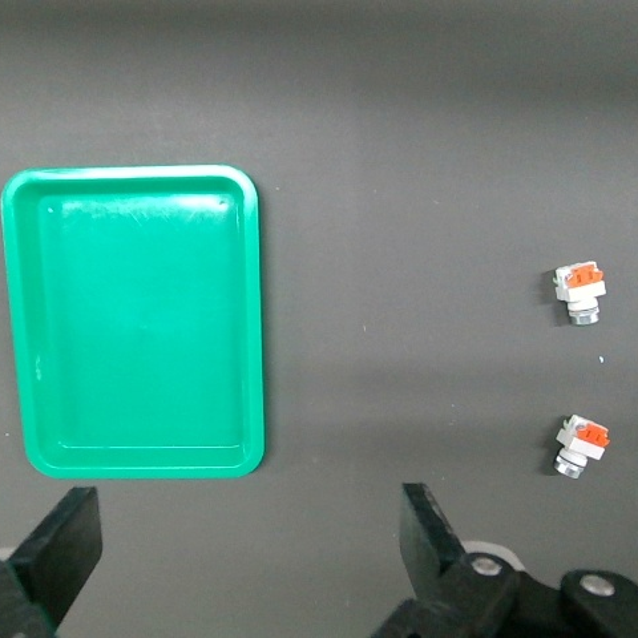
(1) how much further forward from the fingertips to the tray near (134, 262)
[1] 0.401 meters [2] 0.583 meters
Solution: 1
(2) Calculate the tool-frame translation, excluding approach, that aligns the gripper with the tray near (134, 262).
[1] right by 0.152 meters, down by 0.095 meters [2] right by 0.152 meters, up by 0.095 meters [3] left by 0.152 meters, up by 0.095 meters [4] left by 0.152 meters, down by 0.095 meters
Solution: 3
